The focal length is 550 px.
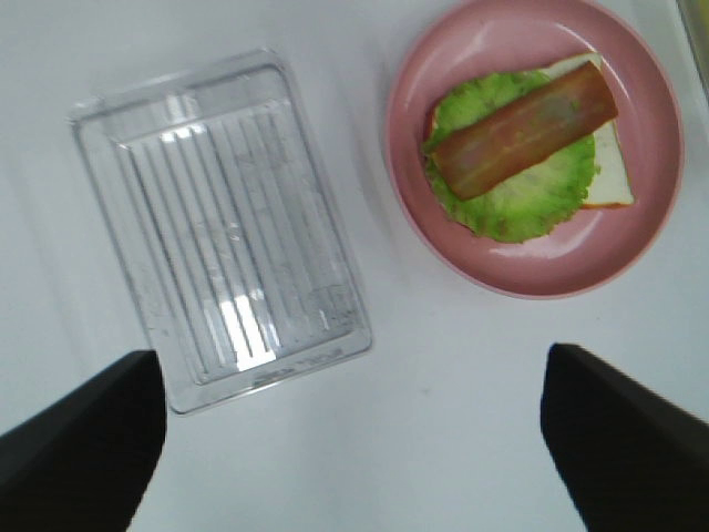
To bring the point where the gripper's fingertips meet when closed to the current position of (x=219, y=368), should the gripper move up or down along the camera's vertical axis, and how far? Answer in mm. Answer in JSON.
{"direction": "down", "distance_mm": 55}

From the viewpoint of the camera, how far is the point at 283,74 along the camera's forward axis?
0.386 meters

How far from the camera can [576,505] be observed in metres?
0.108

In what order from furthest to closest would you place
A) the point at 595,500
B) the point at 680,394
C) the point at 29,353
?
the point at 680,394, the point at 29,353, the point at 595,500

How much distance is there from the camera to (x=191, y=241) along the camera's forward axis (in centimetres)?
37.8

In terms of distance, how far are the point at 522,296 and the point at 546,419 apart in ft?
0.870

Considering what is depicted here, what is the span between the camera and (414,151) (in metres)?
0.386

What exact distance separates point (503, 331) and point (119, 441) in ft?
1.101

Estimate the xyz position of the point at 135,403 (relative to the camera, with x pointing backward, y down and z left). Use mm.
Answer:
(-105, 31, 41)

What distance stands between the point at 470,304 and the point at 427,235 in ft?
0.201

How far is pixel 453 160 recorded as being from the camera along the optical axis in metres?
0.363

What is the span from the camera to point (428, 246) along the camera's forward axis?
369 millimetres

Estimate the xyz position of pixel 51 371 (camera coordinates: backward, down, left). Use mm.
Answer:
(-368, 87, 201)

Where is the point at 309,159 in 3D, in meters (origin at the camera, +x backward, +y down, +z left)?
(-0.387, -0.059, 0.030)

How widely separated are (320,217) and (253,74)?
0.363 ft

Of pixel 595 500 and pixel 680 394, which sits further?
pixel 680 394

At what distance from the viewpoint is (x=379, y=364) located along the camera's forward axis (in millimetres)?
388

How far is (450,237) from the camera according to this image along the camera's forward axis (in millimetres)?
387

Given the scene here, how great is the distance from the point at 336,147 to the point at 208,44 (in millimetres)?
113

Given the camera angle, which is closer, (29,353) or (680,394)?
(29,353)

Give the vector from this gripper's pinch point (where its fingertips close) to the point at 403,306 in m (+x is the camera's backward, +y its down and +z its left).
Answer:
(-0.270, 0.014, -0.037)

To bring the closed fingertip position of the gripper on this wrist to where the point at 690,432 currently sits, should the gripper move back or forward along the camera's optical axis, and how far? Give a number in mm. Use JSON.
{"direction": "back", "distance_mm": 39}

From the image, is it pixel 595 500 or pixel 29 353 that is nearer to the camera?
pixel 595 500

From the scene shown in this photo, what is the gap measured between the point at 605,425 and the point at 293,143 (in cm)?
31.8

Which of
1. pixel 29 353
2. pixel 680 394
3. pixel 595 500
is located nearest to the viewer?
pixel 595 500

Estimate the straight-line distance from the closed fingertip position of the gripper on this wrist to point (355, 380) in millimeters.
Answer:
274

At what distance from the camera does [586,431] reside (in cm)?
10.2
